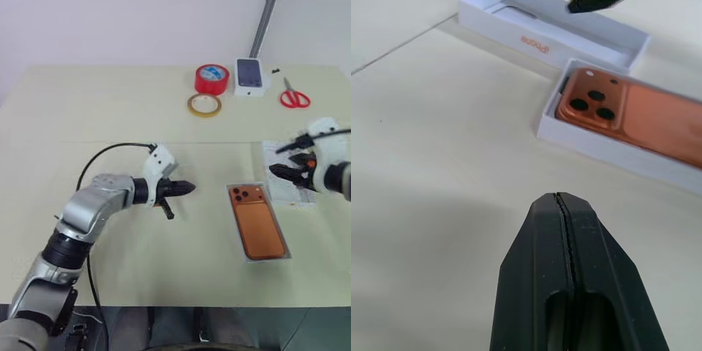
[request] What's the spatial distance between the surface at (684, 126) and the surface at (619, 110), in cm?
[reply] 5.1 centimeters
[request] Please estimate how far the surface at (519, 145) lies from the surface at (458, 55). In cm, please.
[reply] 11.9 centimeters
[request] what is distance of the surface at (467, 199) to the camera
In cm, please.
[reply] 16.2 centimeters
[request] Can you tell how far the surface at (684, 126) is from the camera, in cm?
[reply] 20.9 centimeters
